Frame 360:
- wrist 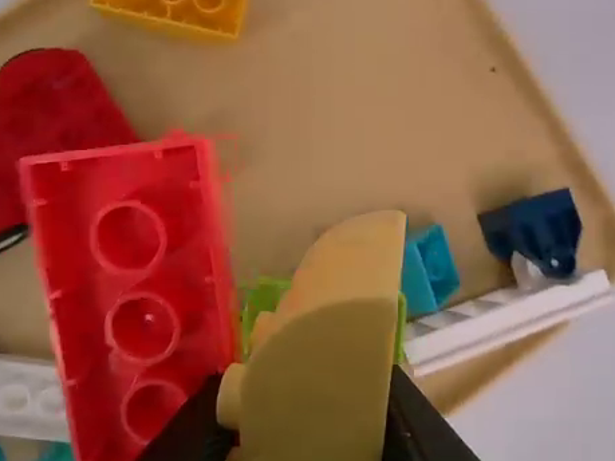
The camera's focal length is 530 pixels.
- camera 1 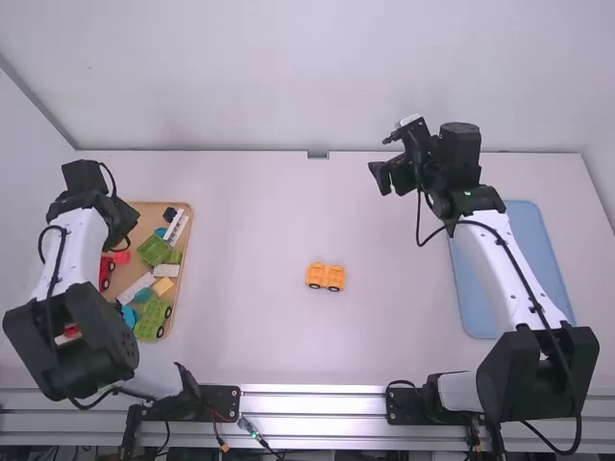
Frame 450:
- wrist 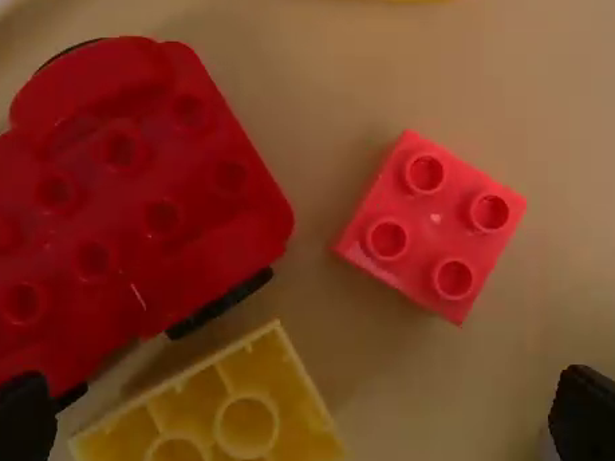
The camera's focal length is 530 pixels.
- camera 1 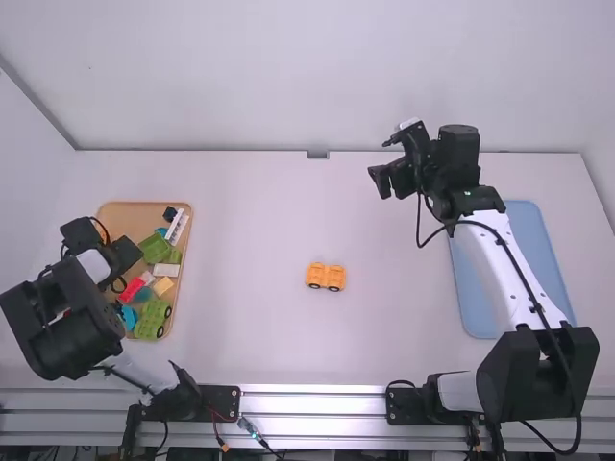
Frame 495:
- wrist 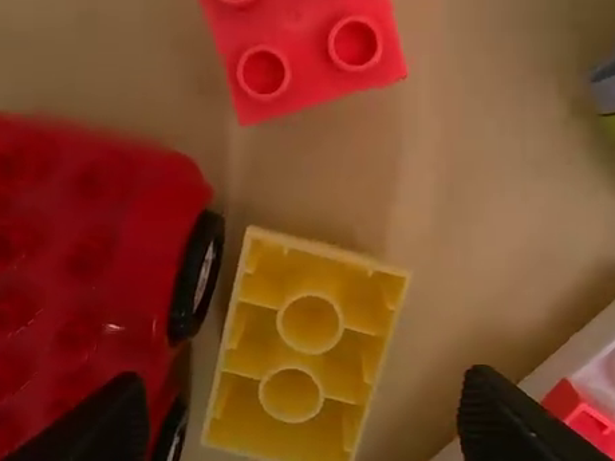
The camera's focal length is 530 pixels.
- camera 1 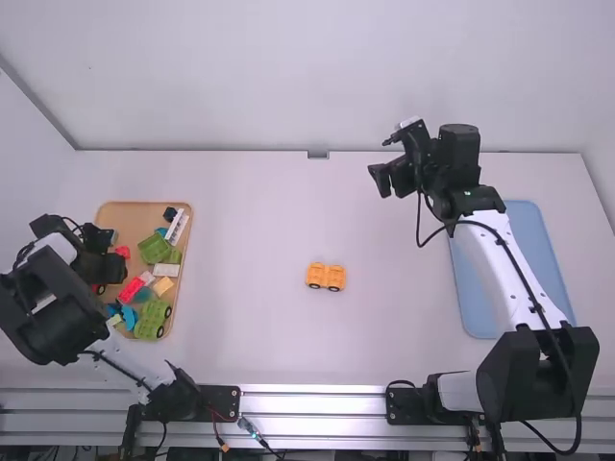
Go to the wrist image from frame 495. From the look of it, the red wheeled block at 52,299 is 10.3cm from the camera.
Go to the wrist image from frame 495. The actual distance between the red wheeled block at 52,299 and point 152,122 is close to 4.4cm.
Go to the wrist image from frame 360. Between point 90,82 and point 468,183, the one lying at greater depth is point 468,183.
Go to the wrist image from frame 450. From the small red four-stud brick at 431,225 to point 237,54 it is 6.7cm.
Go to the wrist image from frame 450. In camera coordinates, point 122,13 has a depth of 13.4cm.
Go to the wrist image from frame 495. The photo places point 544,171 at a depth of 11.6cm.
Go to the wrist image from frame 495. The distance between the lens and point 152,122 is 11.8cm.
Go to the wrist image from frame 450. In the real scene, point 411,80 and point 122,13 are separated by 7.8cm, point to point.
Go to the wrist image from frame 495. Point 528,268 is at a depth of 12.3cm.
